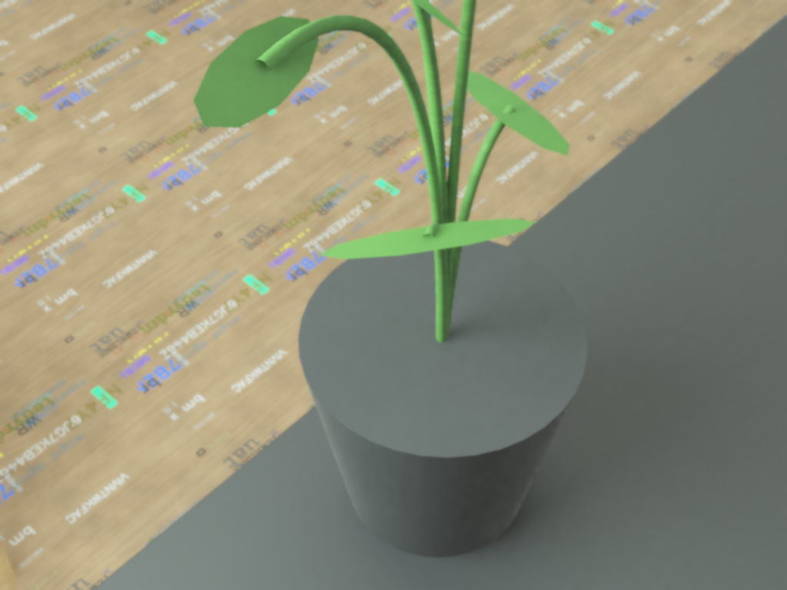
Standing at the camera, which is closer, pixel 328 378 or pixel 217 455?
pixel 328 378

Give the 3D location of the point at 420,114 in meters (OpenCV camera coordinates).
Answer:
(0.008, -0.056, 0.389)

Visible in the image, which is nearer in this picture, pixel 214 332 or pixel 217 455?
pixel 217 455

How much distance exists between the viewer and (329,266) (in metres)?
1.668

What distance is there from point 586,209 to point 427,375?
241 mm

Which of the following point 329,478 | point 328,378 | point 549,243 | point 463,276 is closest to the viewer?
point 328,378

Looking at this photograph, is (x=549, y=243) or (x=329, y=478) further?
(x=549, y=243)

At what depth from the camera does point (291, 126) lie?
1.852m

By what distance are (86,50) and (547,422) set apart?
5.403 ft

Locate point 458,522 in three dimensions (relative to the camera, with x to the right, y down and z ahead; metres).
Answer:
(0.027, 0.094, 0.521)

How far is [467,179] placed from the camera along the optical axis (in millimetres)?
1777

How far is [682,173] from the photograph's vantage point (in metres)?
0.717

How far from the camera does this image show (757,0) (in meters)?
2.056

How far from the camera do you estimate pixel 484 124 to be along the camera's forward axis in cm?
185.5

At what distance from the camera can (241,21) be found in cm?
201.9

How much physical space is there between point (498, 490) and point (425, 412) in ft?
0.171

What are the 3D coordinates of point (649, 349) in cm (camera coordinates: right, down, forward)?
(12.8, 2.8, 63.2)

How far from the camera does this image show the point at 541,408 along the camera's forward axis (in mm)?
480

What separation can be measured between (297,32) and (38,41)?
5.897 ft

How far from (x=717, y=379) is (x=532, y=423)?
180mm

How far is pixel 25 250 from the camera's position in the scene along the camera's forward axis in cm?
168.8

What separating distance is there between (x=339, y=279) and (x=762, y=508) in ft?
0.725

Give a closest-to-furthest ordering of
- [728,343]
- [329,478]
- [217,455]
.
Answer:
[329,478] < [728,343] < [217,455]
